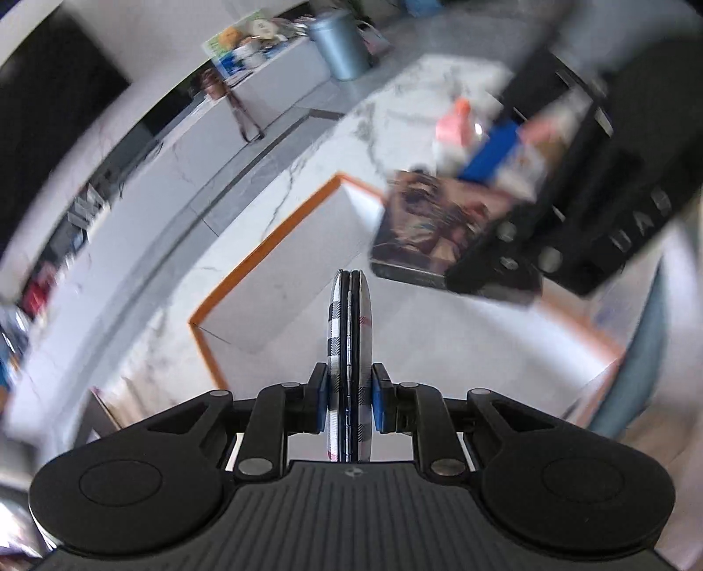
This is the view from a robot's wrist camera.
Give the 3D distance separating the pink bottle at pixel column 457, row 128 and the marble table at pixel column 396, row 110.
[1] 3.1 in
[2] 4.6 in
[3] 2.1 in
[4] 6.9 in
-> 4
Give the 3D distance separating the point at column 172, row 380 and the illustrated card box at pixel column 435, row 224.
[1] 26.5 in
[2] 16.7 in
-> 2
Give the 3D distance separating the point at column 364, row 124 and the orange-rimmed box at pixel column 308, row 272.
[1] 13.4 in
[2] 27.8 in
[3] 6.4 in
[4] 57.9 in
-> 1
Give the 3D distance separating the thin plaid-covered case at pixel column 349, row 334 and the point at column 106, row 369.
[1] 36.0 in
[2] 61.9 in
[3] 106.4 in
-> 2
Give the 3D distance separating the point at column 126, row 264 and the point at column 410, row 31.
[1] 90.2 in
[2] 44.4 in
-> 1
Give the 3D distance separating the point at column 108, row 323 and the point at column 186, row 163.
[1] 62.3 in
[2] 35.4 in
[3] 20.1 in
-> 2
